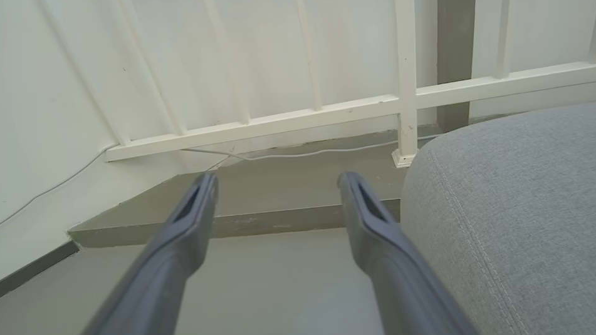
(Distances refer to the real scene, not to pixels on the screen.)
1. Q: distance between point column 472, row 141 and point column 418, row 6? No need to be exact.
roughly 603 mm
2. Okay, point column 54, row 114 versus point column 502, row 211: which one's closer to the camera?
Point column 502, row 211 is nearer the lens.
3. Looking at this photo, what's the depth of point column 37, row 283? No need to be exact.
Looks like 804 mm.
